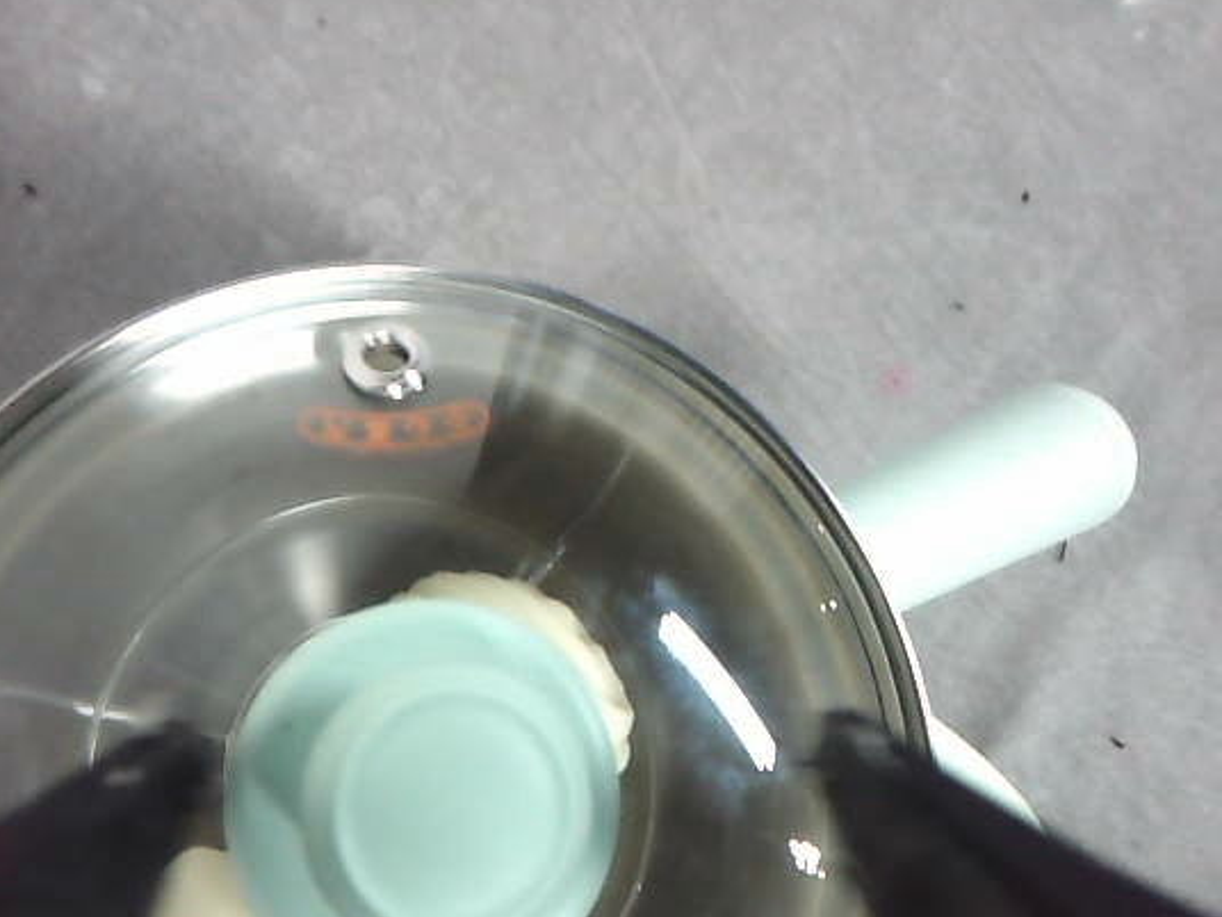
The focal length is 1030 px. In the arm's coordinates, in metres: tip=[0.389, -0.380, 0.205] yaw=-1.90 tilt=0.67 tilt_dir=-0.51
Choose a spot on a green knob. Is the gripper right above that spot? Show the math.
Green knob: pixel (436, 797)
Going straight down, the gripper lands at: (517, 747)
Gap right in the picture ≈ -0.011 m
Gap up in the picture ≈ -0.006 m
Picture right, in the arm's axes = (cos(yaw), sin(yaw)) = (cos(-1.90), sin(-1.90)) = (-0.323, -0.946)
Picture up, in the arm's axes = (-sin(yaw), cos(yaw)) = (0.946, -0.323)
Move = gap right * picture right + gap up * picture up = -0.011 * (-0.323, -0.946) + (-0.006) * (0.946, -0.323) = (-0.002, 0.012) m
New position = tip + move = (0.389, -0.380) + (-0.002, 0.012) = (0.387, -0.368) m
Length of the move = sqrt((-0.002)^2 + 0.012^2) = 0.012 m
Lined up (within 0.02 m)? 0.012 < 0.02, so yes
